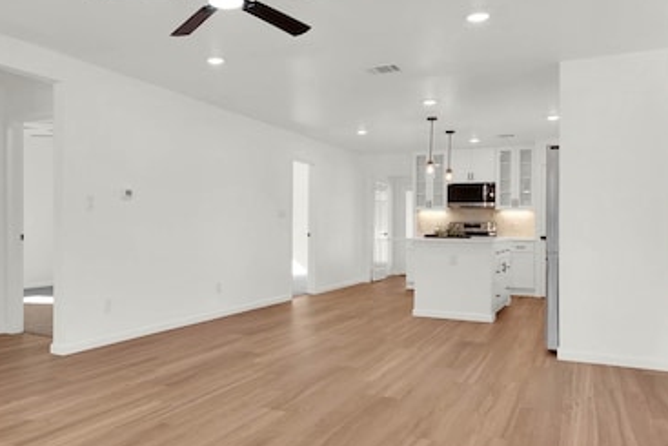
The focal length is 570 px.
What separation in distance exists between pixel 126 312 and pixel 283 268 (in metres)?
3.40

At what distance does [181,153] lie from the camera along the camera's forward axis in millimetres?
6354

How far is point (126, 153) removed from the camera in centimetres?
552

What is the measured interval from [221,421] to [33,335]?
3.26m

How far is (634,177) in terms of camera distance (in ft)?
17.1

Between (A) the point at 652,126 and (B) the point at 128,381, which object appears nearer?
(B) the point at 128,381

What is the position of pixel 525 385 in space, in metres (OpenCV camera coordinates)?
(1.37, 1.19, 4.45)

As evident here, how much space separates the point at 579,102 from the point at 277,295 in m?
4.79

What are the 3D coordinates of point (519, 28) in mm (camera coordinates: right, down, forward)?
(1348, -1450, 4493)

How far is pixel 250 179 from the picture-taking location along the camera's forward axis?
7771mm

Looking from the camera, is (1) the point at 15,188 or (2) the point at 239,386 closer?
(2) the point at 239,386

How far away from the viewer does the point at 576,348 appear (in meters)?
5.38

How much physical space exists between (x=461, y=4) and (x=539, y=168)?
677cm

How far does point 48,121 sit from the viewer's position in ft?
17.9

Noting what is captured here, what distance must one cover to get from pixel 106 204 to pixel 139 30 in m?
1.79

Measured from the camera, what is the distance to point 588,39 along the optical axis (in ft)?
15.8

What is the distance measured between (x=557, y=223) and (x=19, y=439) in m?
4.85

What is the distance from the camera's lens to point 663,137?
5.14 meters

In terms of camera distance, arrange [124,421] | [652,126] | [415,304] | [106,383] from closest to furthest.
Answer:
[124,421] < [106,383] < [652,126] < [415,304]

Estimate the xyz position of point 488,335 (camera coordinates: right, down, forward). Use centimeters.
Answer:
(159, 119, 637)

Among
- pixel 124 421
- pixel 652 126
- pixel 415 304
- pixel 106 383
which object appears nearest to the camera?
pixel 124 421

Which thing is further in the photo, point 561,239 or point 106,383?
point 561,239

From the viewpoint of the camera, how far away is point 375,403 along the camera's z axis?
3.83 m
